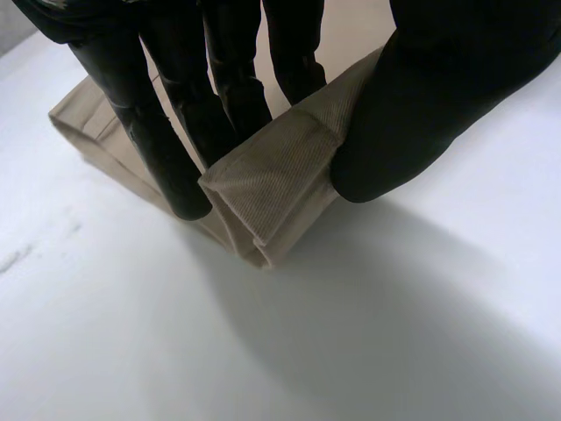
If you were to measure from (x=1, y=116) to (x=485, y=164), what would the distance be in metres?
0.448

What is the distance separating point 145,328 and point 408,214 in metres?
0.166

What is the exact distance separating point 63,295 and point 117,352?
0.198 feet

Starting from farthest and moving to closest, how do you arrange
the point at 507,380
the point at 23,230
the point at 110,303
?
the point at 23,230, the point at 110,303, the point at 507,380

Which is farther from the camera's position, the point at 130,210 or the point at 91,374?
the point at 130,210

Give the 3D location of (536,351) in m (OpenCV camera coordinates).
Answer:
(0.121, 0.065, 0.161)

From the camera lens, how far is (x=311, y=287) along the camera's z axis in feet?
0.631

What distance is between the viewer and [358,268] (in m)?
0.193

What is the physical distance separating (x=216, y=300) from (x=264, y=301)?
28 millimetres

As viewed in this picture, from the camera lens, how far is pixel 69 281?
22.2 cm

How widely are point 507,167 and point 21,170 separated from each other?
0.370 metres

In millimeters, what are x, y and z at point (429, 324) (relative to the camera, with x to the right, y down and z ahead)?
(75, 56, 174)

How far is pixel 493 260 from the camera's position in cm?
18.3

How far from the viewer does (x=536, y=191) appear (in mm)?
198

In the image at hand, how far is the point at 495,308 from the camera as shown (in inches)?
6.78

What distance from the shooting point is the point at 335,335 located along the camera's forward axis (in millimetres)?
177

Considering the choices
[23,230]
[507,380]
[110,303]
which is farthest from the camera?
[23,230]

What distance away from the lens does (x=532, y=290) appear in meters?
0.173

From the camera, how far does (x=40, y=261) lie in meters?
0.237

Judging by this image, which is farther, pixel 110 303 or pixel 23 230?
pixel 23 230

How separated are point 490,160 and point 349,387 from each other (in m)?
0.159

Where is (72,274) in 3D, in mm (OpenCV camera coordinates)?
(-137, 40, 224)
